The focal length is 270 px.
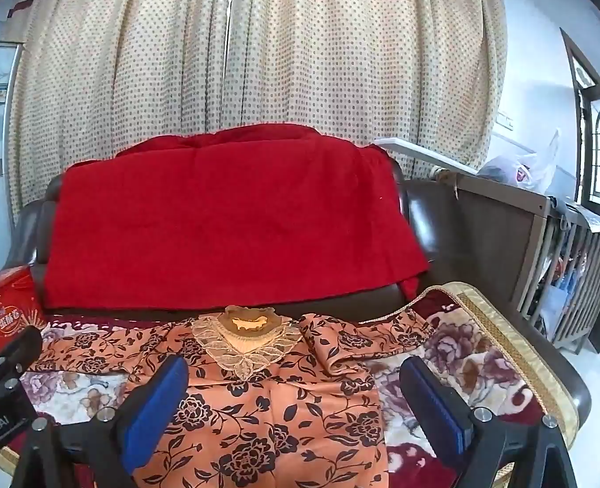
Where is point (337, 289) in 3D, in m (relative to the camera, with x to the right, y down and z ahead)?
(0.095, 0.113, 0.671)

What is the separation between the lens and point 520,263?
24.05 inches

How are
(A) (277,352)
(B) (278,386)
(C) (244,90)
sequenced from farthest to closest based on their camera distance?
(C) (244,90) > (A) (277,352) > (B) (278,386)

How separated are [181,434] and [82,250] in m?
0.694

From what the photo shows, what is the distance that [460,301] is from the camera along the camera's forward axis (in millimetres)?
560

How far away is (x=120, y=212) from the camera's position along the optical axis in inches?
27.80

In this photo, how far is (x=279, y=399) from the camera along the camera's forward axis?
0.356 metres

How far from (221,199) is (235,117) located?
39.0cm

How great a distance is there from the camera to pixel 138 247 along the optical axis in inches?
26.69

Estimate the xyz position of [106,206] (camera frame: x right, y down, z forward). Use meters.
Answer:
(-0.616, -0.139, 0.705)

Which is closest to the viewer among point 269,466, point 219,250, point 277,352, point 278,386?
point 269,466

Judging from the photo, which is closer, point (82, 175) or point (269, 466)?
point (269, 466)

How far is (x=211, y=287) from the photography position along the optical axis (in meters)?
0.658

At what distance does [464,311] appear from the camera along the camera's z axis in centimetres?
53.4

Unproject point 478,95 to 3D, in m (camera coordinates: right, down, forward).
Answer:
(0.908, -0.795, 1.017)

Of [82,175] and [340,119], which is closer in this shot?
[82,175]

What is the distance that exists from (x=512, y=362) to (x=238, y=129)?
3.409ft

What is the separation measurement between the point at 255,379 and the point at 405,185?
0.758 metres

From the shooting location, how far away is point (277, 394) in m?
0.365

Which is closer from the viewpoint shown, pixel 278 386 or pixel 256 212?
pixel 278 386

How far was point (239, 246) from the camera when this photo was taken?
27.29 inches

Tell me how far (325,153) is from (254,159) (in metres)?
0.209

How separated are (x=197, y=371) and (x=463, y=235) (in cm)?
95.3
